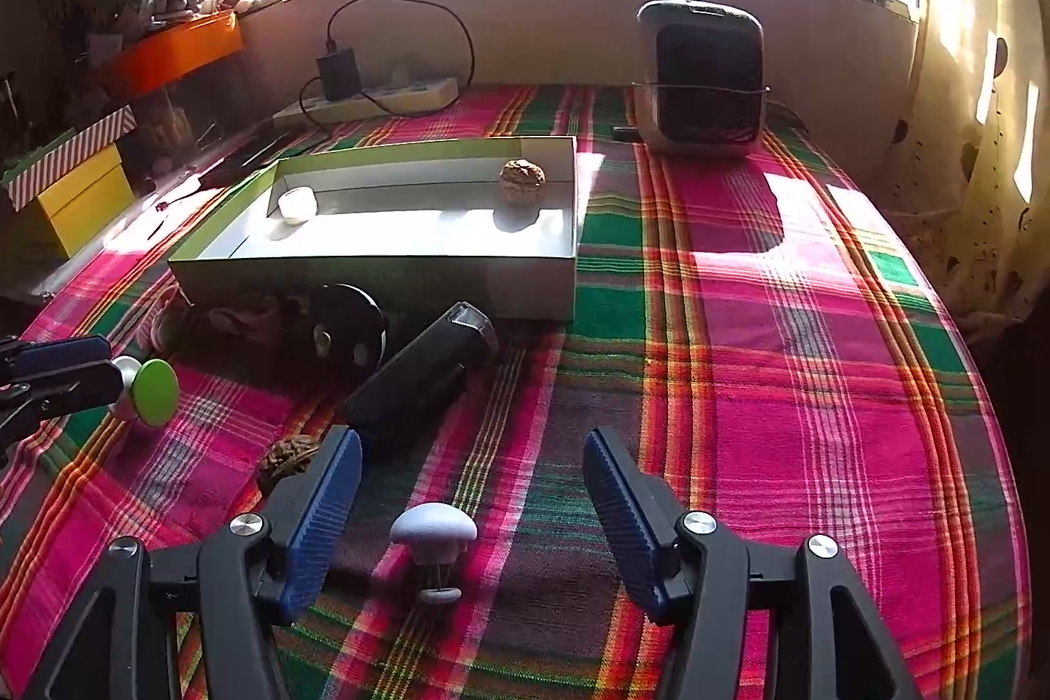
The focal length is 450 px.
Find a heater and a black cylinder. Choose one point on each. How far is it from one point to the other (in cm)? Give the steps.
Heater: at (702, 76), depth: about 27.5 cm
Black cylinder: at (415, 377), depth: about 15.9 cm
Offset in the image plane: about 28.9 cm
Depth offset = 27.5 - 15.9 = 11.6 cm
Straight-line distance = sqrt(offset in the image plane^2 + depth offset^2) = sqrt(28.9^2 + 11.6^2) = 31.1 cm
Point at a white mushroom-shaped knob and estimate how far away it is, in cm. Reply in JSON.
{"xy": [433, 537], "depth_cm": 11.7}
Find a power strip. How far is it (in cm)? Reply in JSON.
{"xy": [389, 96], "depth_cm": 49.3}
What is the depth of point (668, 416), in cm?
15.7
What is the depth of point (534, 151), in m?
0.293
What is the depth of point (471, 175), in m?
0.315
